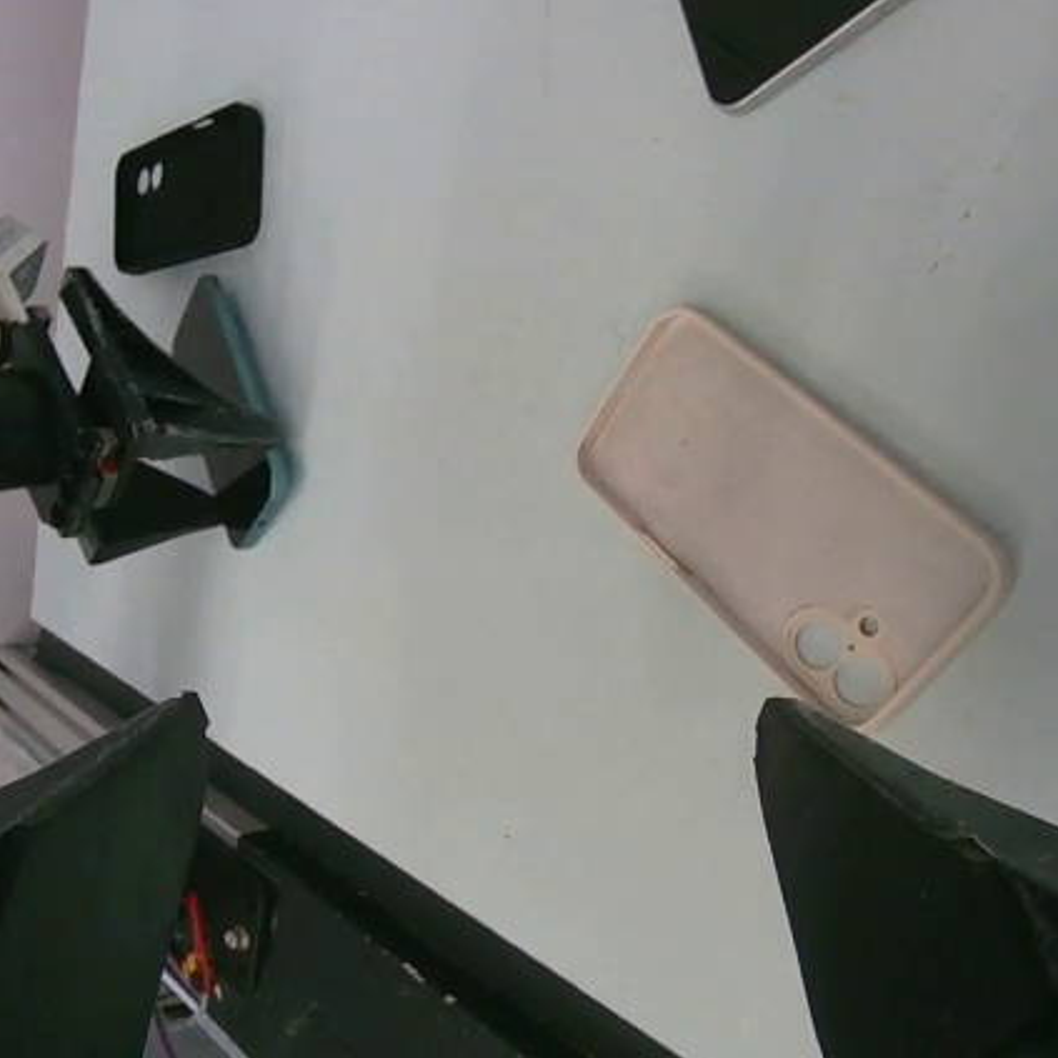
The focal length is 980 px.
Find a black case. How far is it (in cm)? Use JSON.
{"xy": [191, 183], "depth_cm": 57.1}
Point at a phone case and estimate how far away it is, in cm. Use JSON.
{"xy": [819, 549], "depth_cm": 31.7}
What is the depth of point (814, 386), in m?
0.32
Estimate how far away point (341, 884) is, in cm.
50.7
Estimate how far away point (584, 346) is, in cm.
38.1
